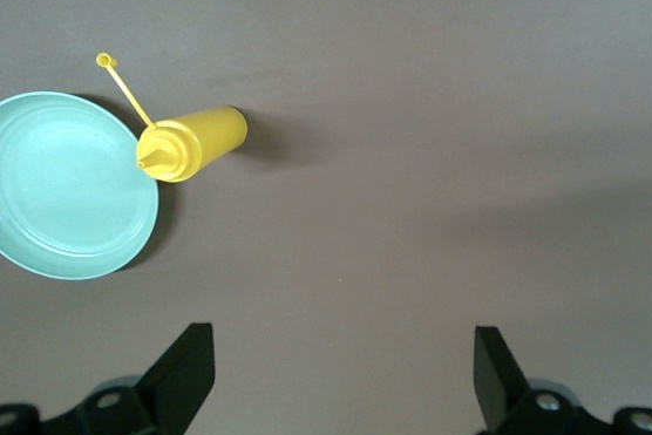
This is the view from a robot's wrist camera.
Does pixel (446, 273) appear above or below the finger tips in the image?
Pixel (446, 273) appears above the finger tips in the image.
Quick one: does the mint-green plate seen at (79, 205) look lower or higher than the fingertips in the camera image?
The mint-green plate seen at (79, 205) is higher in the camera image.
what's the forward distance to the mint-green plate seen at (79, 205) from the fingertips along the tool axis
That'd be 32 centimeters.
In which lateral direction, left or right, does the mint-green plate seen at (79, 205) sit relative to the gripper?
Going by the photo, left.
